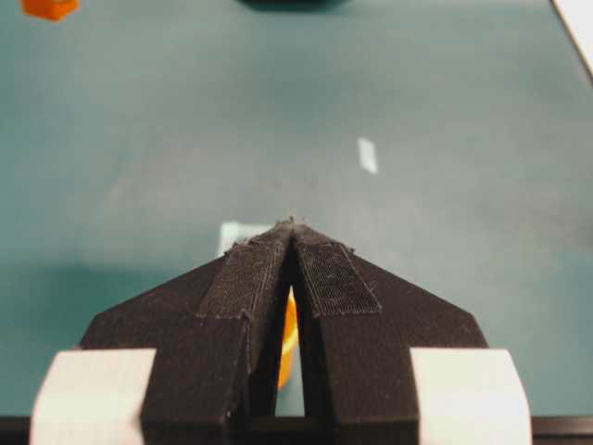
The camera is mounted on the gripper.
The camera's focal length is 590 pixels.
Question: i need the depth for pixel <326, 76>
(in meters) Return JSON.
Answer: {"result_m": 0.551}

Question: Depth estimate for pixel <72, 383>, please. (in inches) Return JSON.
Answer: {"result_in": 2.4}

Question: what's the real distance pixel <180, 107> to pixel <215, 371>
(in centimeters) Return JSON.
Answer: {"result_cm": 47.6}

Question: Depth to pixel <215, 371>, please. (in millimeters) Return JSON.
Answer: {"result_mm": 62}

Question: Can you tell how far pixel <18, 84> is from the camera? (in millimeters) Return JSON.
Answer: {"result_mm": 529}

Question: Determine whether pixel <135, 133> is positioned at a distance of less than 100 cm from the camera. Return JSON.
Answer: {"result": true}

